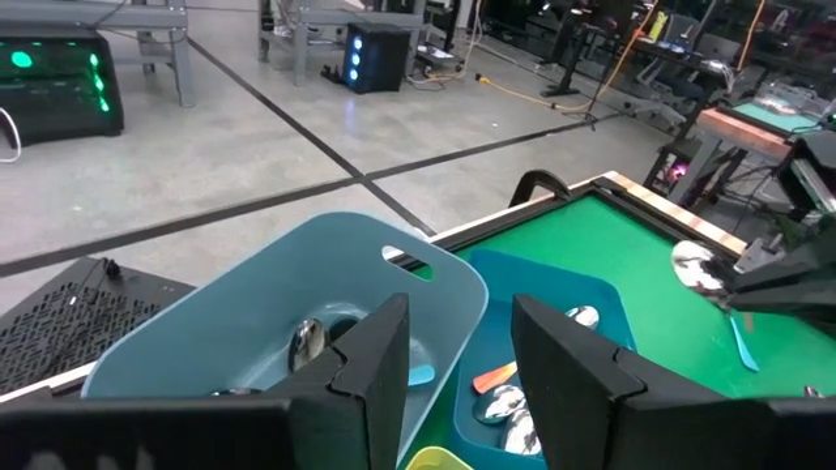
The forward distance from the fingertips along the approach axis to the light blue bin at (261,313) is 0.233 m.
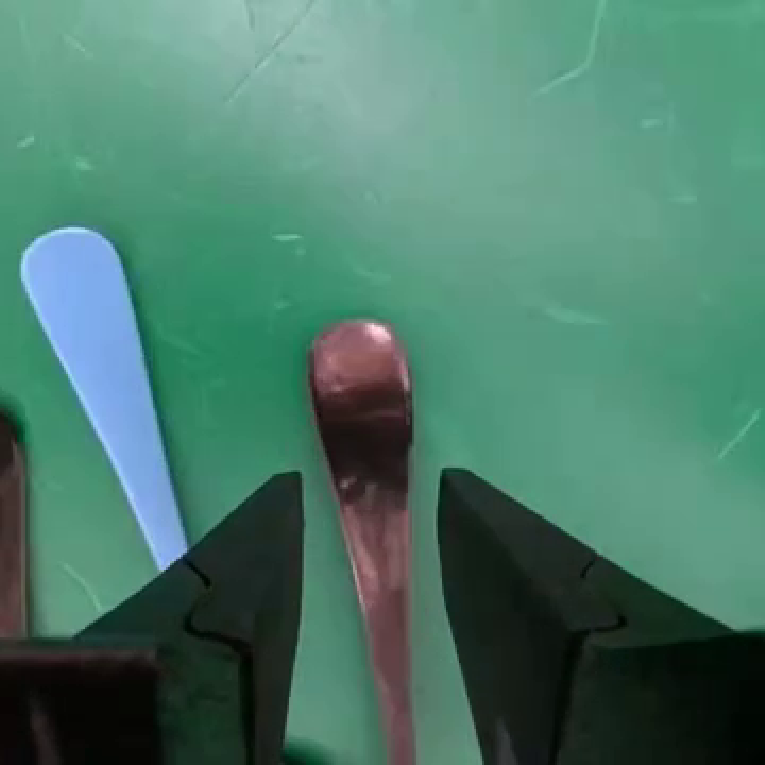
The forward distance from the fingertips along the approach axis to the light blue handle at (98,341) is 0.039 m.
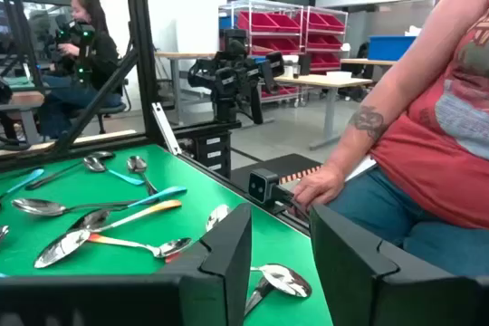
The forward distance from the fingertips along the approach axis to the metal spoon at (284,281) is 0.149 m.
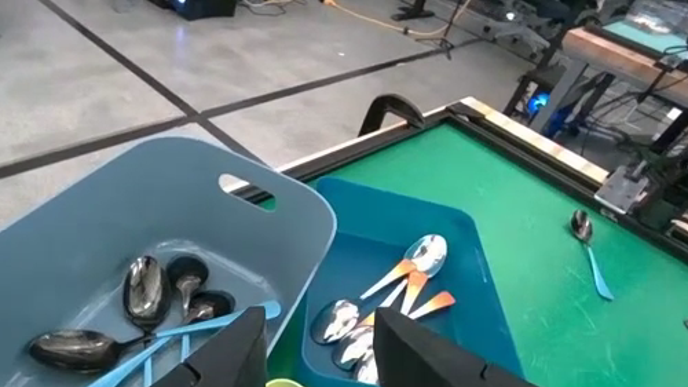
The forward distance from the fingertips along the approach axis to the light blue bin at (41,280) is 0.198 m.
